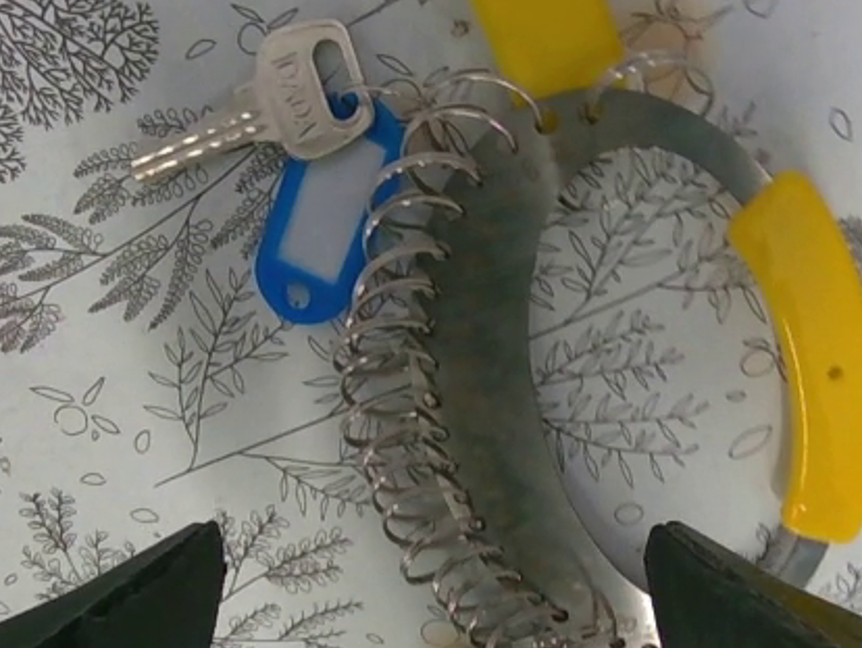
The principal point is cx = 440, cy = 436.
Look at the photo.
Query: Give the 3D coordinates of the blue tag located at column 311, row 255 relative to the camera origin, in cm, with the axis convention x right, y down, z forward.
Result: (-2.7, -3.8, 17.2)
